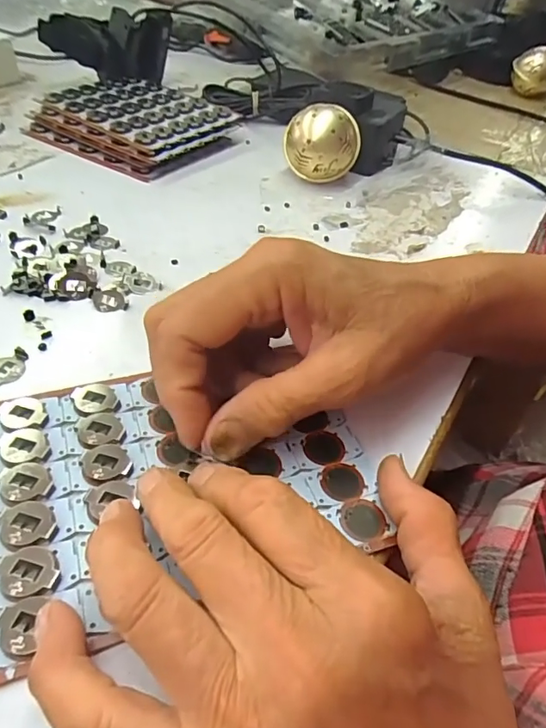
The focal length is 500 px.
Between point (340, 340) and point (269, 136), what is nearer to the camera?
point (340, 340)

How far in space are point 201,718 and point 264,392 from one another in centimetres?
10.5

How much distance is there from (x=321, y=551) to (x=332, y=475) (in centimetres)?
7.2

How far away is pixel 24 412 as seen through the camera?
217 mm

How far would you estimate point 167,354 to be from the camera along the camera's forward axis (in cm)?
19.2

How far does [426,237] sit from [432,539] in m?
0.254

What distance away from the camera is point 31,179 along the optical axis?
379 millimetres

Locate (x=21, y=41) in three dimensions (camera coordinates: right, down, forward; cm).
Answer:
(-31.6, -40.4, 62.6)

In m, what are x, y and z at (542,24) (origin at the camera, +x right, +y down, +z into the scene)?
(0.391, -0.493, 0.725)

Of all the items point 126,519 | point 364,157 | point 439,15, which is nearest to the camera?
point 126,519

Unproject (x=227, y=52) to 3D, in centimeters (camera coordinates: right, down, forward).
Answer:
(-6.1, -42.3, 67.6)

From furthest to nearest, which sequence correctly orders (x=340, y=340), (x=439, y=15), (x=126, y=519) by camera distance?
1. (x=439, y=15)
2. (x=340, y=340)
3. (x=126, y=519)

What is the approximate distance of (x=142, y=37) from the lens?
19.38 inches

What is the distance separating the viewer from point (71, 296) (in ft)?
0.927

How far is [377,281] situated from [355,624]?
124mm

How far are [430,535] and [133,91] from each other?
470mm

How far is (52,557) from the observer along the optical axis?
0.572ft

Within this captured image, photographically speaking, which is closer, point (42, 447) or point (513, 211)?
point (42, 447)

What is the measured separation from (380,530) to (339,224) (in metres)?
0.244

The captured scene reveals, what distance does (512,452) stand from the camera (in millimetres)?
1195

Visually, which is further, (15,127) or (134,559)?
(15,127)

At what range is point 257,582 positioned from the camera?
0.136 metres

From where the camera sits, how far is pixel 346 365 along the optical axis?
18.9 centimetres
